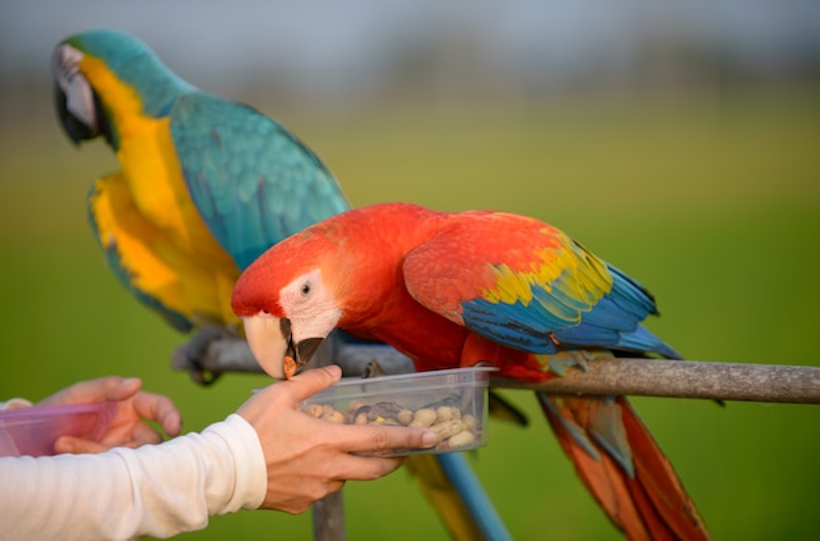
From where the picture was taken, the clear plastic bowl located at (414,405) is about 1176mm away.
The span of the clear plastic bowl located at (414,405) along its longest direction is 155mm.
